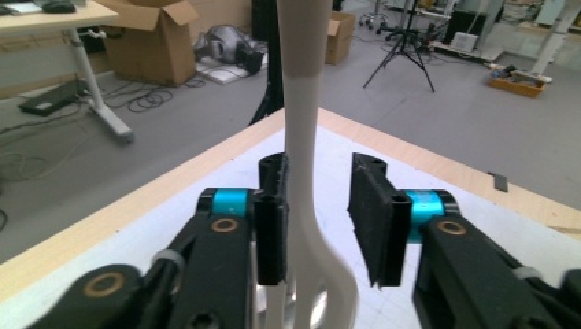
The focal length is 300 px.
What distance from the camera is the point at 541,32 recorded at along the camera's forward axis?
3344 mm

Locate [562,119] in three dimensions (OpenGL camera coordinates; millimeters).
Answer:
(1983, 325, -2155)

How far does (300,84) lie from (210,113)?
1872 millimetres

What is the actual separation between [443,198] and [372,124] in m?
1.95

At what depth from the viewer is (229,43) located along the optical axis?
2.33 m

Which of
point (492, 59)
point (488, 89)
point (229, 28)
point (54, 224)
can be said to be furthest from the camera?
point (492, 59)

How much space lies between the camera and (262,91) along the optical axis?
2.16 m

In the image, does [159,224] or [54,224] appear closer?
[159,224]

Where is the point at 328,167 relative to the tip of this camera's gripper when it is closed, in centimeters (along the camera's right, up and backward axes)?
(5.4, 0.2, -39.5)

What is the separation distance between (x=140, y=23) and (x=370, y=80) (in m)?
1.74

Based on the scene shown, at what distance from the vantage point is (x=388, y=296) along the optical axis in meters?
0.33

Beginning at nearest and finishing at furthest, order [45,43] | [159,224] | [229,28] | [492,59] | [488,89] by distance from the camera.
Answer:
1. [159,224]
2. [45,43]
3. [229,28]
4. [488,89]
5. [492,59]

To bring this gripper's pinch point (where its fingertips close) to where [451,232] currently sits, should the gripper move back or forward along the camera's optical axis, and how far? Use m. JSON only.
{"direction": "back", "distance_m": 0.047}

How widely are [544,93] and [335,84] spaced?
5.957 feet

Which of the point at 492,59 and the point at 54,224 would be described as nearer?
the point at 54,224

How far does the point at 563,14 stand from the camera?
2695 millimetres

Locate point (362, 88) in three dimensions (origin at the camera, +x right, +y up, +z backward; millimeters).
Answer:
(571, 606, -2370)

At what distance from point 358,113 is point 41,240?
5.918 ft

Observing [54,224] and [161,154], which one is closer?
[54,224]

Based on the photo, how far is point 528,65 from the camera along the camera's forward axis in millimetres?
3086

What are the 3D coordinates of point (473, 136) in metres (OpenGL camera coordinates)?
(1.175, 0.180, -1.902)

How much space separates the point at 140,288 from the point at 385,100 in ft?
7.73

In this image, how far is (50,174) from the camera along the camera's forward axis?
1.35 metres

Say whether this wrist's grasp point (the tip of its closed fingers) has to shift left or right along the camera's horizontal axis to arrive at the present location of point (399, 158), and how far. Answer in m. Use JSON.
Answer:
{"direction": "right", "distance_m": 0.196}

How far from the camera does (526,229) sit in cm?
42.8

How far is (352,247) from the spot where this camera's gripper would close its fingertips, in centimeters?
29.7

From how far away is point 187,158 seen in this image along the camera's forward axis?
1495 millimetres
